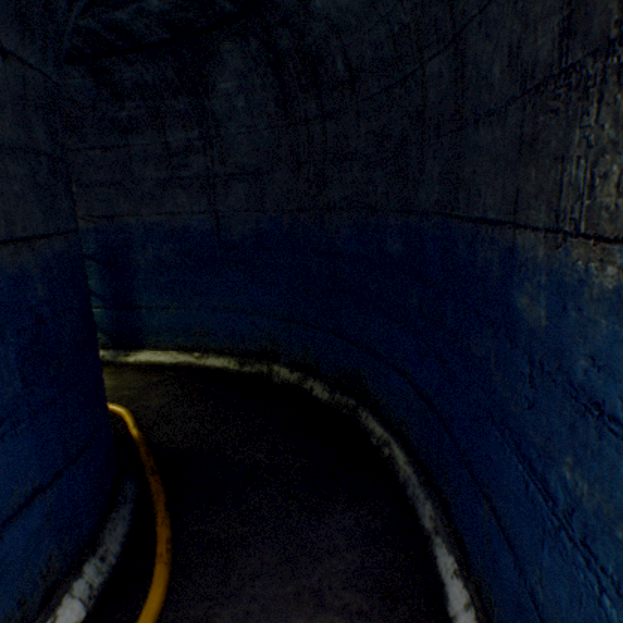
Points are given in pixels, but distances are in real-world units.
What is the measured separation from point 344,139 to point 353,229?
2.03ft

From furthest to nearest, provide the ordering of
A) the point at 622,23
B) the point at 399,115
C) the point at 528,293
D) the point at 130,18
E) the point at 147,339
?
the point at 147,339
the point at 130,18
the point at 399,115
the point at 528,293
the point at 622,23

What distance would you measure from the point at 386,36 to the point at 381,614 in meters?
2.79

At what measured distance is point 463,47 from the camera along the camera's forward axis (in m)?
1.79

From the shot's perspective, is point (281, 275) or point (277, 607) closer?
point (277, 607)

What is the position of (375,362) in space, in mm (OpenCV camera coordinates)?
(445, 361, 3366)

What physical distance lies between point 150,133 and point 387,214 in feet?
9.36

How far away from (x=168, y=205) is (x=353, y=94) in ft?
7.84

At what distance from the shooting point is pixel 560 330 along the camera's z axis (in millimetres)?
1110

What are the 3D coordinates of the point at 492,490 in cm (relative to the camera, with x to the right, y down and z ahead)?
(62, 62, 165)

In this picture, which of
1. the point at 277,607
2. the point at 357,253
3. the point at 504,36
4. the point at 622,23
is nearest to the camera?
the point at 622,23

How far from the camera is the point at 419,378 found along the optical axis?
2.65 meters

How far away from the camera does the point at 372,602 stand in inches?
80.2

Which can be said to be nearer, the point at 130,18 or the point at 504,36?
the point at 504,36

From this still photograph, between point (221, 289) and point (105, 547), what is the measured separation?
9.41 feet

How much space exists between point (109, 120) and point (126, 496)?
143 inches

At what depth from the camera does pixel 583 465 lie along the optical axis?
3.32 feet

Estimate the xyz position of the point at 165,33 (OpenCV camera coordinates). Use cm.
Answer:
(-117, -220, 381)

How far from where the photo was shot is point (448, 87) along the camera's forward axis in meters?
2.01

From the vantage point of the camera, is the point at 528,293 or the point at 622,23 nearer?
the point at 622,23

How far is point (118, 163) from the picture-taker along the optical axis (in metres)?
4.79

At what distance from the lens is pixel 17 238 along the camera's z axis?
69.9 inches

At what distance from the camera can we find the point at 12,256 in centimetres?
174
